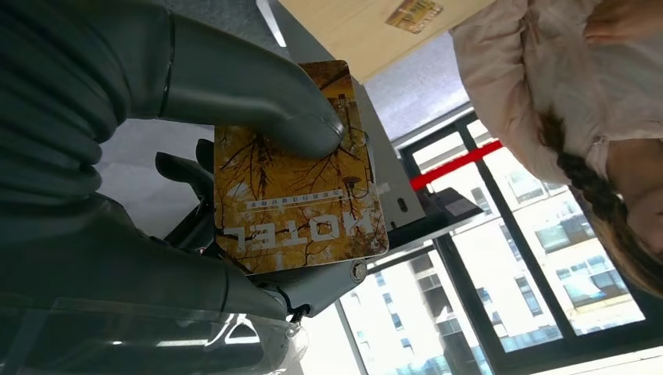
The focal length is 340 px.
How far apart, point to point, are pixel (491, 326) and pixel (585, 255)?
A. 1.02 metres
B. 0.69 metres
A. 1.02 metres

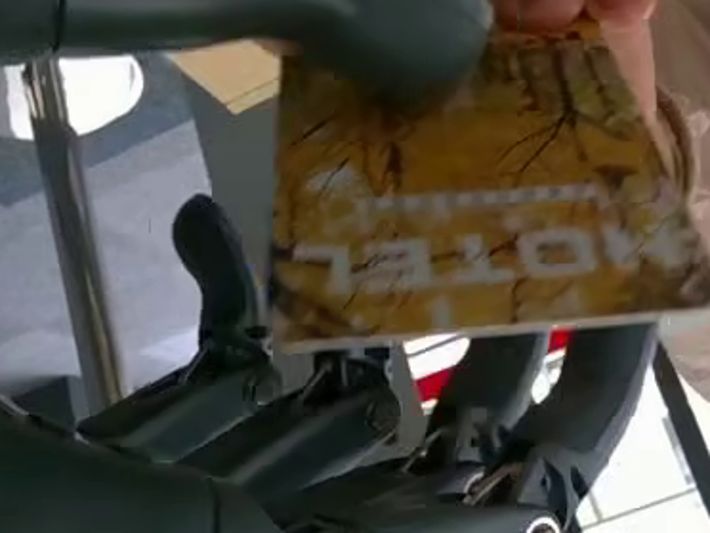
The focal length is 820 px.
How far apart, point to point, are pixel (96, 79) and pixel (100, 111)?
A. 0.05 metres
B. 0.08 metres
B. 0.08 metres

